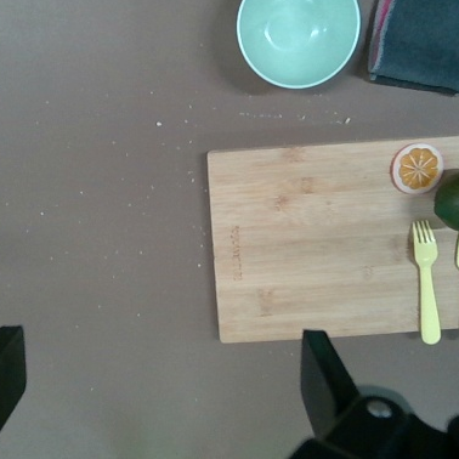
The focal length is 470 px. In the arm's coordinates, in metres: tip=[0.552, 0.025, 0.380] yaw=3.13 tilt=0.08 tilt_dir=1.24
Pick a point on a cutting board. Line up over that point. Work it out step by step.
Cutting board: pixel (343, 242)
Spot straight below the gripper: (193, 158)
Offset right in the image ≈ 0.172 m
Offset up in the image ≈ -0.097 m
Image right, in the arm's axes = (cos(yaw), sin(yaw)) = (cos(3.13), sin(3.13)) = (-1.000, 0.012)
Image up, in the arm's axes = (-sin(yaw), cos(yaw)) = (-0.012, -1.000)
Move = offset right × image right + offset up × image up = 0.172 × (-1.000, 0.012) + (-0.097) × (-0.012, -1.000) = (-0.171, 0.099) m
Target = tip + move = (0.552, 0.025) + (-0.171, 0.099) = (0.381, 0.124) m
Length of the move = √((-0.171)² + 0.099²) = 0.198 m
Already lined up (within 0.02 m)? 0.198 ≥ 0.02, so no
